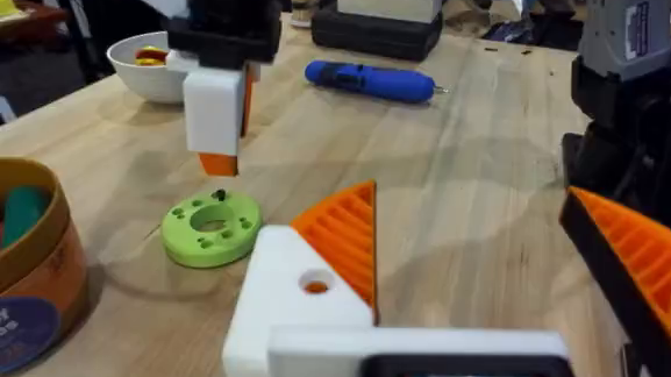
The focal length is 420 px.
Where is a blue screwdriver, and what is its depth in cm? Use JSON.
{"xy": [409, 86], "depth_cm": 62.2}
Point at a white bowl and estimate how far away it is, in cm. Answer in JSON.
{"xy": [154, 82], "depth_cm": 55.4}
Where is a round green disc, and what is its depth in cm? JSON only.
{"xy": [211, 227], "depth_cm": 40.2}
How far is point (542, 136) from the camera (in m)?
0.582
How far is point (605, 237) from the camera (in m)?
0.173
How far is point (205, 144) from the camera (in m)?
0.316
